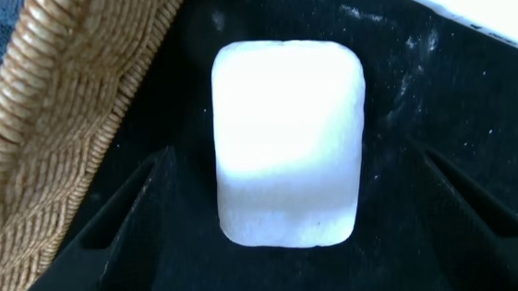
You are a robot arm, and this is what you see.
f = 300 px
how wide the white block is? 2.3 in
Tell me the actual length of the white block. 3.3 in
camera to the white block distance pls 4.6 in
